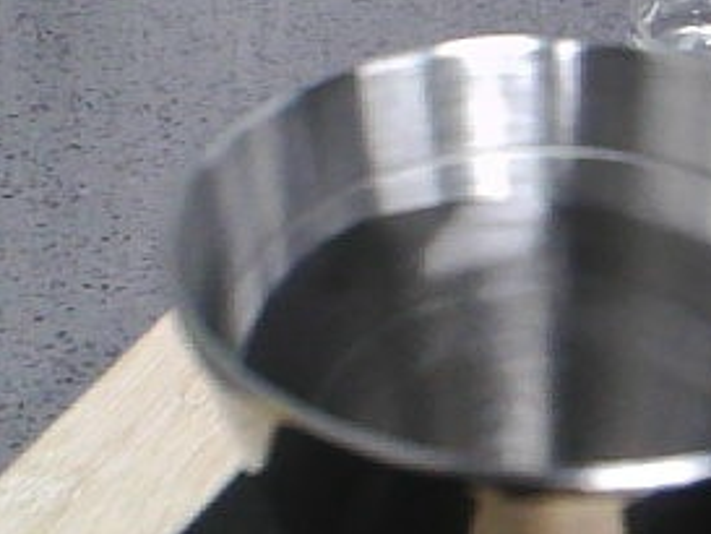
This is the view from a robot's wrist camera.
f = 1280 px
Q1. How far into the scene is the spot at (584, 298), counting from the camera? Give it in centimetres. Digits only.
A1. 11.5

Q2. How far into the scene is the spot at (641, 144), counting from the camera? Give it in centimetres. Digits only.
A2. 11.8

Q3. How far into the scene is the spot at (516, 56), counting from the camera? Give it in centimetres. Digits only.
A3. 11.8

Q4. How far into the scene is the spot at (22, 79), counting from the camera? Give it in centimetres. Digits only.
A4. 43.2

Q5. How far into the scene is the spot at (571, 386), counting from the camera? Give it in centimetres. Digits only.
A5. 11.3

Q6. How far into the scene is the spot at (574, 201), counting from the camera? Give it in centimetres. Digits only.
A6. 11.9

